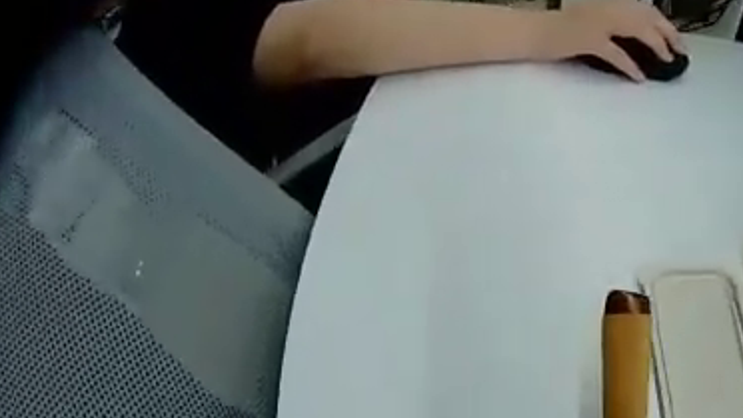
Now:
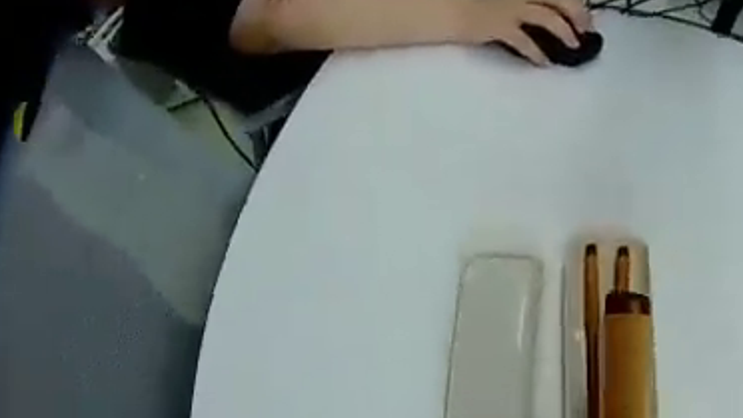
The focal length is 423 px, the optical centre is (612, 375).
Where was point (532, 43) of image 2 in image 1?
[626, 56]
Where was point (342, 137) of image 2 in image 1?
[430, 157]
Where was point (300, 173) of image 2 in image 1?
[385, 199]
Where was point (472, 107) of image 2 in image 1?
[581, 121]
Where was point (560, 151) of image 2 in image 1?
[694, 161]
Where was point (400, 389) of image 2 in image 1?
out of view
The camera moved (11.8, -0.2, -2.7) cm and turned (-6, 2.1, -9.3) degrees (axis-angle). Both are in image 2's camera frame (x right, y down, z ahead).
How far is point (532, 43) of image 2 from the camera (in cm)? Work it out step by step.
In image 1: (626, 56)
Lens distortion: too large to triangulate
Depth by eye ~ 28.7 cm
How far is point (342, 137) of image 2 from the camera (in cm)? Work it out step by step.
In image 1: (430, 157)
Lens distortion: too large to triangulate
Depth by eye ~ 26.3 cm
